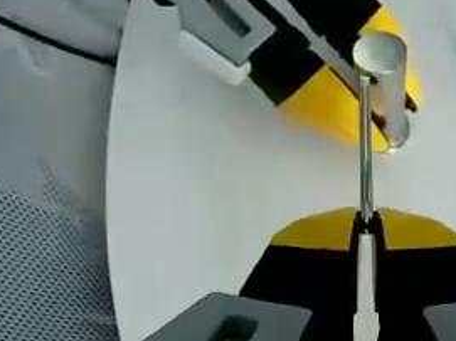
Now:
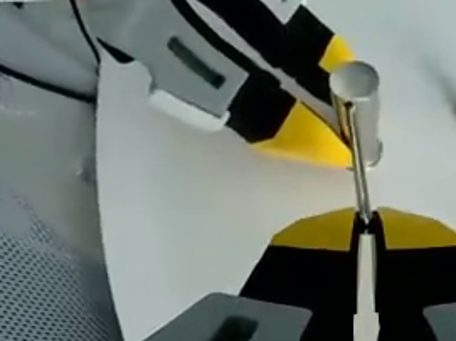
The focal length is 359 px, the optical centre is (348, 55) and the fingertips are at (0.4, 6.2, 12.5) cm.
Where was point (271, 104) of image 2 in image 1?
[297, 64]
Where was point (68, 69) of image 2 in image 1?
[95, 35]
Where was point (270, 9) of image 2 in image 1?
out of view
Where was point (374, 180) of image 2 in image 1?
[396, 165]
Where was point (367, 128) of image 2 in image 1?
[393, 104]
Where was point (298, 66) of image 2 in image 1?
[331, 29]
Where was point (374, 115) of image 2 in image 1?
[400, 91]
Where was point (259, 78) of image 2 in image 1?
[288, 34]
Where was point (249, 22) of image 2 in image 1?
out of view
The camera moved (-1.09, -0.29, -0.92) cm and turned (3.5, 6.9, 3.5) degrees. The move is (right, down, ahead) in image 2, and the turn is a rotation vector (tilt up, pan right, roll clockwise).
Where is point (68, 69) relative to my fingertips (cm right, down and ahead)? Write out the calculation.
Match in image 1: (95, 35)
Lens distortion: too large to triangulate
Depth ≈ 21.2 cm
Right of the camera ≈ -21.4 cm
Down from the camera ≈ 1.1 cm
From the fingertips = (right, down, depth) - fingertips = (-21.4, 1.1, 21.2) - (0.4, 6.2, 12.5) = (-21.8, -5.1, 8.7) cm
Would closing now pinch that exact spot? no
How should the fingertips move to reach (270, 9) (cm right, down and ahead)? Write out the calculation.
Match in image 1: out of view, so can't triangulate
Depth ≈ 15.4 cm
Right of the camera = (x - centre x) * depth / focal length = (270 - 348) * 15.4 / 359 = -3.3 cm
Down from the camera = (y - centre y) * depth / focal length = (9 - 55) * 15.4 / 359 = -2.0 cm
From the fingertips = (right, down, depth) - fingertips = (-3.3, -2.0, 15.4) - (0.4, 6.2, 12.5) = (-3.7, -8.2, 2.9) cm
Would closing now pinch that exact spot? no
